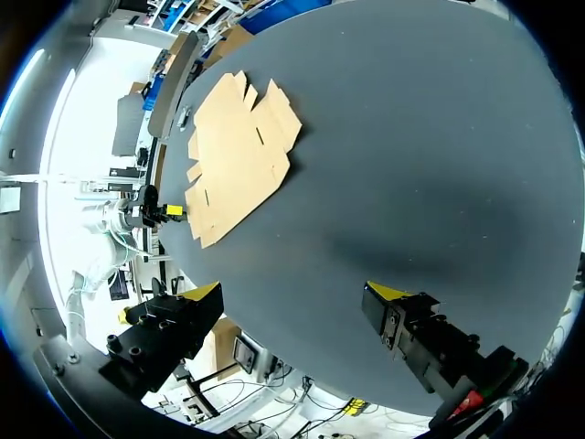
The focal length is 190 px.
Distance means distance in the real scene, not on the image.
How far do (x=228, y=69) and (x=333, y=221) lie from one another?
0.509m

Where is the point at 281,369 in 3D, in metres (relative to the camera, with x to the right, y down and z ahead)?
(-0.089, 0.969, 0.977)

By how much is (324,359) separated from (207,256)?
31.9 cm

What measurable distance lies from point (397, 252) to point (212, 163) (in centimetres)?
39.2

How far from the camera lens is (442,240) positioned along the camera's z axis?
0.147m

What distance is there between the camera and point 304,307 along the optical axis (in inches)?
9.55

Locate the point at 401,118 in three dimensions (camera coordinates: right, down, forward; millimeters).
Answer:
(118, -112, 168)

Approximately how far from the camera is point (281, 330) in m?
0.267

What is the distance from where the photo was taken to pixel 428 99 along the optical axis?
145 millimetres

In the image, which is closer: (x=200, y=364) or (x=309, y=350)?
(x=309, y=350)

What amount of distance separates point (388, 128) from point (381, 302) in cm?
18.1

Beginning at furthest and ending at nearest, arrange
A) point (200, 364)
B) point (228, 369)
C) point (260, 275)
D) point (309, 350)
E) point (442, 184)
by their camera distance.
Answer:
point (200, 364)
point (228, 369)
point (260, 275)
point (309, 350)
point (442, 184)

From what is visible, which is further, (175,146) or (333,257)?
(175,146)

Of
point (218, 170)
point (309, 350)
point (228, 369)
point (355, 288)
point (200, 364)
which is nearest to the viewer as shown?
point (355, 288)

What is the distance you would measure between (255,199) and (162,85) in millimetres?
1913

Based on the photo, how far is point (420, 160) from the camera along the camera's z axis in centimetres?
16.0

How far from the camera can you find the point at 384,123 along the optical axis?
0.180 metres

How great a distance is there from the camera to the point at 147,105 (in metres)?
1.423

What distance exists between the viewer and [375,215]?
0.628 feet

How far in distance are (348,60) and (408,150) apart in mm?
164

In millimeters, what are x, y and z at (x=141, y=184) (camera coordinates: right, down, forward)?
(-1141, -265, 1081)

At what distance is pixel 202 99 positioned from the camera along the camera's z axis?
47.9 cm

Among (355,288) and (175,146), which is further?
(175,146)
